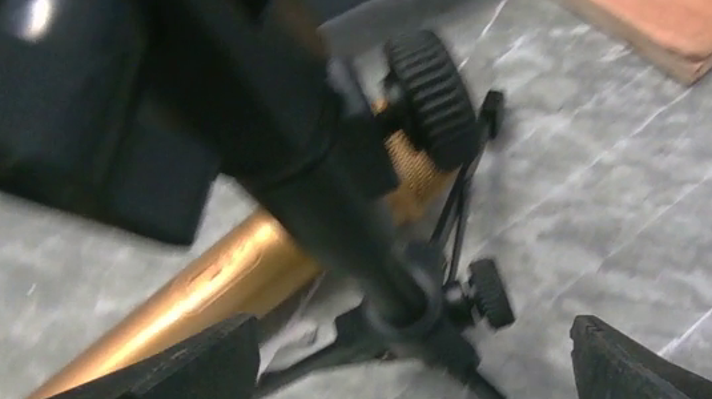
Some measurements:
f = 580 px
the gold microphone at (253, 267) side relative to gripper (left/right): left
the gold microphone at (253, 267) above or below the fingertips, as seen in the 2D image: above
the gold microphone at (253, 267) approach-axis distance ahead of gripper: 52 millimeters
